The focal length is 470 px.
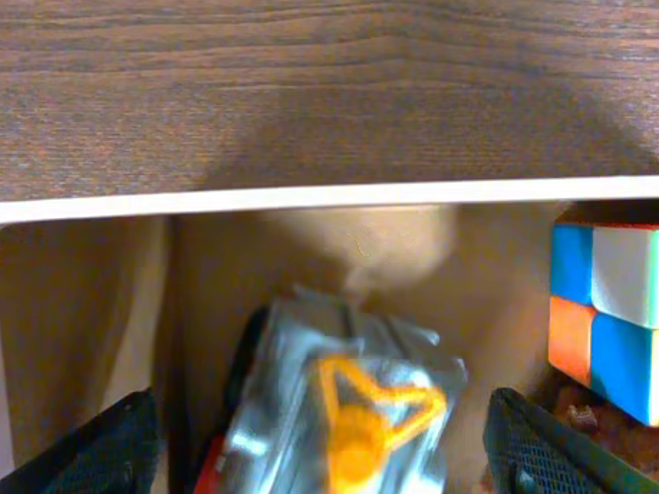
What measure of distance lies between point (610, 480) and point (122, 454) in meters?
0.078

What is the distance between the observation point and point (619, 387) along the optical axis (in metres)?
0.126

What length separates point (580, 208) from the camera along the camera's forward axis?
0.161 metres

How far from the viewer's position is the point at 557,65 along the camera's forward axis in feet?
0.528

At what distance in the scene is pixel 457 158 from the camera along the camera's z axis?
6.42 inches

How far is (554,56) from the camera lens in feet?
0.527

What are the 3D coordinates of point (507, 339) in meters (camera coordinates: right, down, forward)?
(0.064, 0.033, 0.166)

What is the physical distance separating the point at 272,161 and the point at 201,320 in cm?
6.2

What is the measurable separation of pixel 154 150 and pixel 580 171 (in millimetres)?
150

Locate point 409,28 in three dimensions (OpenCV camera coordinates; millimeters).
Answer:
(28, -75, 160)

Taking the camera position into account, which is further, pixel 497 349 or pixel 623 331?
pixel 497 349

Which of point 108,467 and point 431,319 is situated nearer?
point 108,467

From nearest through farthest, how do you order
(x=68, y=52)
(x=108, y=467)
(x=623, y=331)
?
(x=108, y=467) < (x=623, y=331) < (x=68, y=52)

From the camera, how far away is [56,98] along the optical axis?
16.1cm

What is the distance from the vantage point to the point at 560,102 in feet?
0.531

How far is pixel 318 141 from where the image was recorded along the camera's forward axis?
0.162 meters

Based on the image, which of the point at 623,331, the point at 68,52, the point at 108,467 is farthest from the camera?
the point at 68,52

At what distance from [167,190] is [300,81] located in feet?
0.197

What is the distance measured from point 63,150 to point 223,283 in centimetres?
7.3

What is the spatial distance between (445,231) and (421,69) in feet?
0.186

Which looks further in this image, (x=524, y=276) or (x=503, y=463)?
(x=524, y=276)

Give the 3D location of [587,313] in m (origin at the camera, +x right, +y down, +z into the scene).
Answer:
(0.078, 0.020, 0.141)

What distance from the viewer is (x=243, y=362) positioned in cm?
16.6
